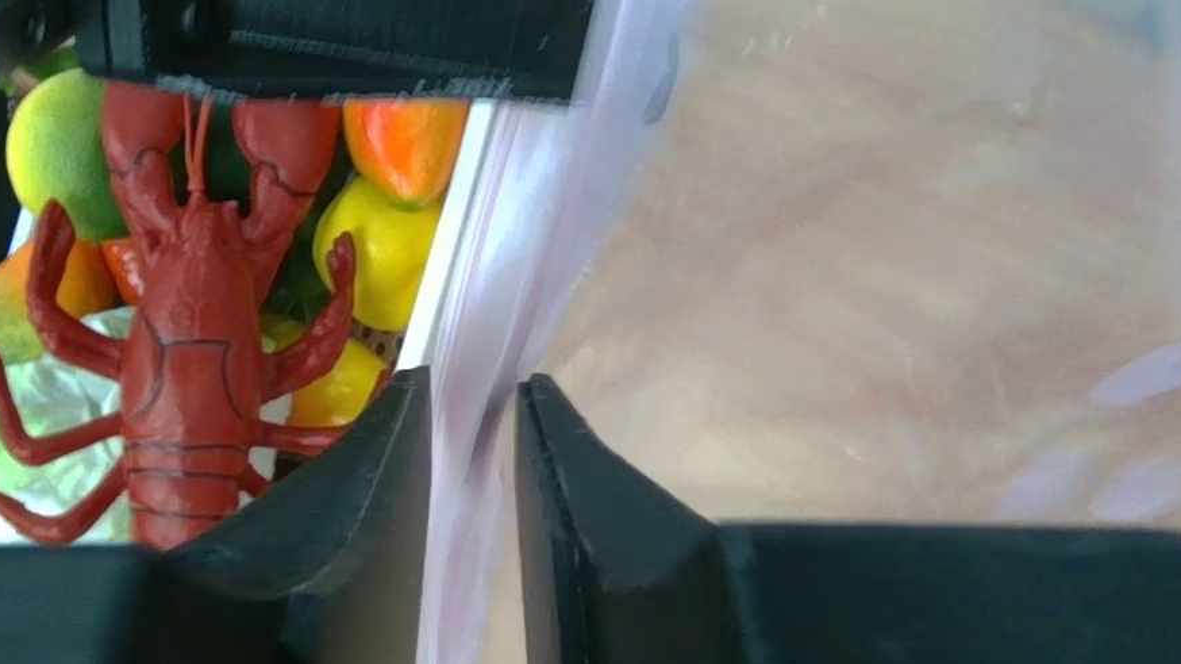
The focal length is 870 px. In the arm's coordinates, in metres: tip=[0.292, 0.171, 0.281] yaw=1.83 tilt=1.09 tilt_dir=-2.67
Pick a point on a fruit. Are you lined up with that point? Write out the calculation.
Fruit: at (401, 131)
Spot straight below the gripper: (467, 389)
Gap right in the image ≈ -0.092 m
Gap up in the image ≈ 0.110 m
Image right, in the arm's axes = (cos(yaw), sin(yaw)) = (cos(1.83), sin(1.83)) = (-0.256, 0.967)
Image up, in the arm's axes = (-sin(yaw), cos(yaw)) = (-0.967, -0.256)
Move = gap right × image right + gap up × image up = -0.092 × (-0.256, 0.967) + 0.110 × (-0.967, -0.256) = (-0.083, -0.117) m
Goal = tip + move = (0.292, 0.171) + (-0.083, -0.117) = (0.209, 0.054) m
Distance to move = √((-0.083)² + (-0.117)²) = 0.143 m
Lined up (within 0.02 m)? 0.143 ≥ 0.02, so no
